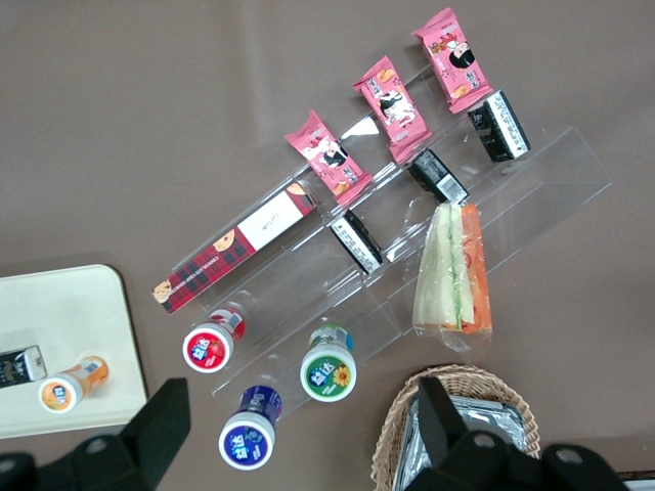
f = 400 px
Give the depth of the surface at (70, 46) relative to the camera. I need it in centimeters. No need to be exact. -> ~58 cm
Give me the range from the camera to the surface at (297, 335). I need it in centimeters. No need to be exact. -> ~55 cm
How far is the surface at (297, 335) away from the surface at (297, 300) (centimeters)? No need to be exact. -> ~7 cm
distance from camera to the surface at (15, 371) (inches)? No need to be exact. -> ~24 in
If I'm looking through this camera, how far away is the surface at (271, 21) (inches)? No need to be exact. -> ~22 in
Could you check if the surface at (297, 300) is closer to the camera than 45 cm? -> No
